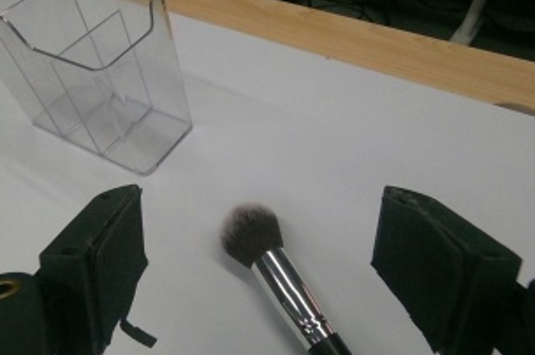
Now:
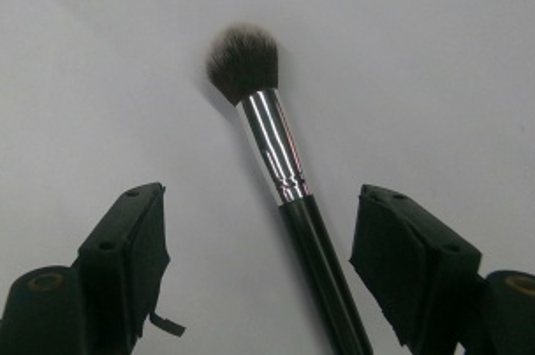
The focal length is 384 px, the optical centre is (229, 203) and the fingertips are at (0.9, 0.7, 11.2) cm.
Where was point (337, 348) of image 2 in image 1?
out of view
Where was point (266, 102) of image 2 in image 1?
[276, 259]
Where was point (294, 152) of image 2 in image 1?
[311, 297]
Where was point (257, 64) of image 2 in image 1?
[262, 230]
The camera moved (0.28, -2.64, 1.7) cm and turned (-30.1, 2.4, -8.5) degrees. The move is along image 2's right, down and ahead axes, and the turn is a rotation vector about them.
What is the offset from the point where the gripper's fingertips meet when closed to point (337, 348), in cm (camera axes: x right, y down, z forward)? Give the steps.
In image 1: out of view, so can't triangulate
Depth by eye ~ 16.3 cm
Right of the camera = (x - centre x) * depth / focal length = (337 - 229) * 16.3 / 384 = 4.6 cm
Down from the camera = (y - centre y) * depth / focal length = (348 - 203) * 16.3 / 384 = 6.2 cm
From the fingertips = (right, down, depth) - fingertips = (4.6, 6.2, 16.3) - (0.9, 0.7, 11.2) = (3.7, 5.5, 5.1) cm
Is that point where the fingertips would close? no
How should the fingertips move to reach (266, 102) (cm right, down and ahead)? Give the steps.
In image 1: (276, 259)
Lens distortion: small
With the camera's turn undone = (276, 259) rotated by (30.1, -2.4, 8.5) degrees = (268, 56)
Parallax in y = 56 - 102 = -46 px
Pixels from centre = 56 - 203 = -147 px
Depth = (focal length * move down - pixels from centre * move ahead) / parallax = (384 * (-2.64) - (-147) * 1.7) / (-46) = (-1013.76 - (-249.9)) / (-46) = -763.86 / (-46) = 16.6 cm
Right of the camera = (x - centre x) * depth / focal length = (266 - 229) * 16.6 / 384 = 1.6 cm
Down from the camera = (y - centre y) * depth / focal length = (102 - 203) * 16.6 / 384 = -4.4 cm
From the fingertips = (right, down, depth) - fingertips = (1.6, -4.4, 16.6) - (0.9, 0.7, 11.2) = (0.7, -5.1, 5.4) cm
Is that point where the fingertips would close? no
